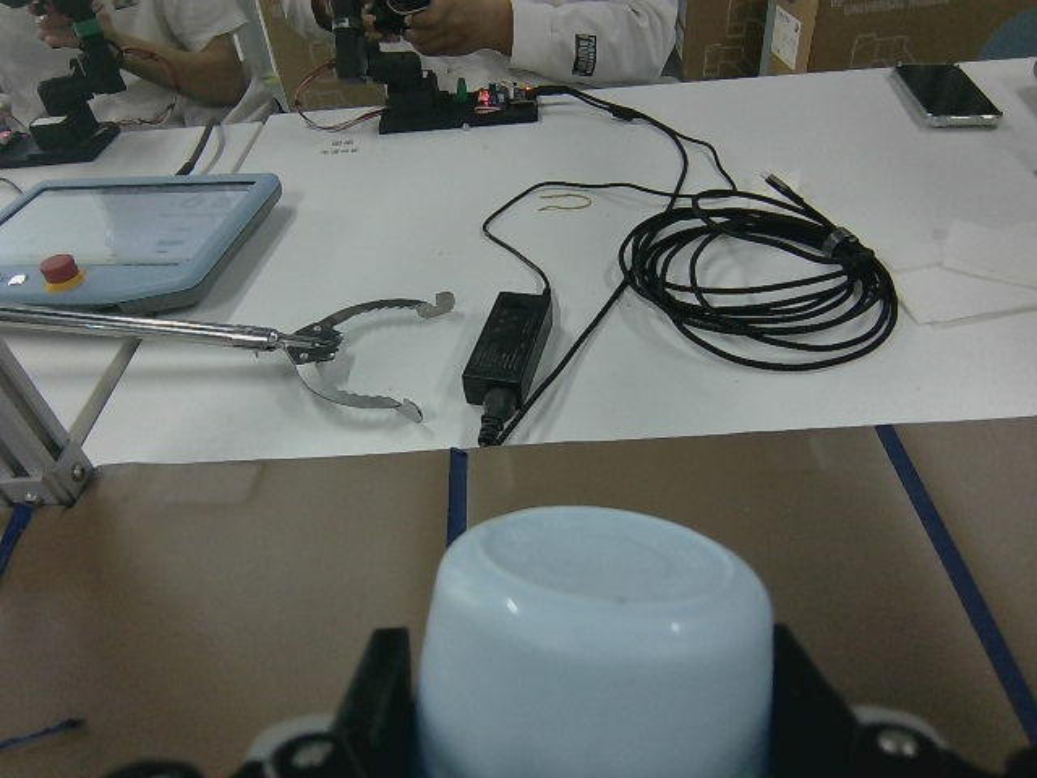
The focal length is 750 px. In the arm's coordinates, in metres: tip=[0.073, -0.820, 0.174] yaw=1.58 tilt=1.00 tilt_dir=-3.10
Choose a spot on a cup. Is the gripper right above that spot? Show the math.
Cup: pixel (600, 636)
Spot straight below the gripper: (577, 660)
Gap right in the picture: about 0.003 m
Gap up in the picture: about -0.020 m (as if seen from straight overhead; perspective puts the point's pixel above the landing spot)
Picture right, in the arm's axes = (cos(yaw), sin(yaw)) = (cos(1.58), sin(1.58)) = (-0.009, 1.000)
Picture up, in the arm's axes = (-sin(yaw), cos(yaw)) = (-1.000, -0.009)
Move = gap right * picture right + gap up * picture up = 0.003 * (-0.009, 1.000) + (-0.020) * (-1.000, -0.009) = (0.020, 0.003) m
Goal = tip + move = (0.073, -0.820) + (0.020, 0.003) = (0.093, -0.817) m
Distance to move = sqrt(0.020^2 + 0.003^2) = 0.02022 m
Lined up (within 0.02 m)? 0.02022 >= 0.02, so no
